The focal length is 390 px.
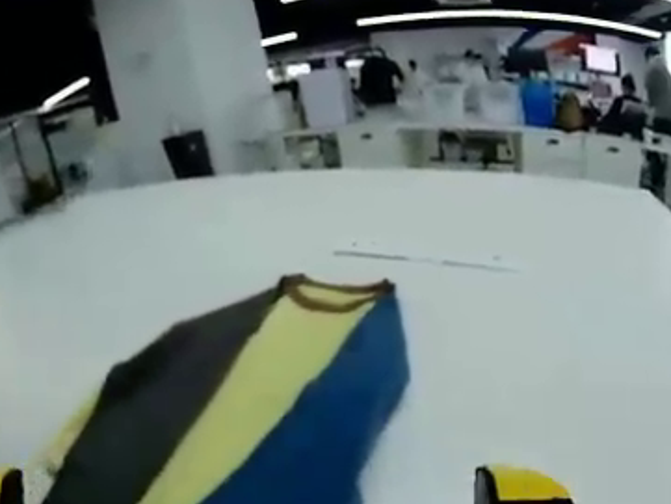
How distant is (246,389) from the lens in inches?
13.18

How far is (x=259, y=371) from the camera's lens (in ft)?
1.183

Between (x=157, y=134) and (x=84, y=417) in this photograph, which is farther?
(x=157, y=134)

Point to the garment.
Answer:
(227, 458)

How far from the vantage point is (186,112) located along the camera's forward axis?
2868 mm

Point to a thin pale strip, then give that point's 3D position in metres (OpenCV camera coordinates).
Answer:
(424, 259), at (0.132, 0.009, 0.573)

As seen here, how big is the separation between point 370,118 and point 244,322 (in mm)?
2676

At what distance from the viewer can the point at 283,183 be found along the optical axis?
1154 mm

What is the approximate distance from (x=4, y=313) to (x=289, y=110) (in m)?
2.522

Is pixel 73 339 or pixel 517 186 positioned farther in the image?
pixel 517 186

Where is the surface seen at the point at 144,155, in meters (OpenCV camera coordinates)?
(-1.663, -0.915, 3.177)

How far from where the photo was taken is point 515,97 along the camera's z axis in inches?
84.68

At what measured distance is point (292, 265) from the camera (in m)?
0.605

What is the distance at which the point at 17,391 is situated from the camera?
13.60 inches

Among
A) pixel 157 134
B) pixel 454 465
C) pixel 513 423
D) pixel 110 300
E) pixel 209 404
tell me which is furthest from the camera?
pixel 157 134

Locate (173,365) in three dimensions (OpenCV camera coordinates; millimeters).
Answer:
(-160, 113, 359)

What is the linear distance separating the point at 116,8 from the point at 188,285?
3.483m

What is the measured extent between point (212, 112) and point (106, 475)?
3036 millimetres

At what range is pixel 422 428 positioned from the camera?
28.9cm
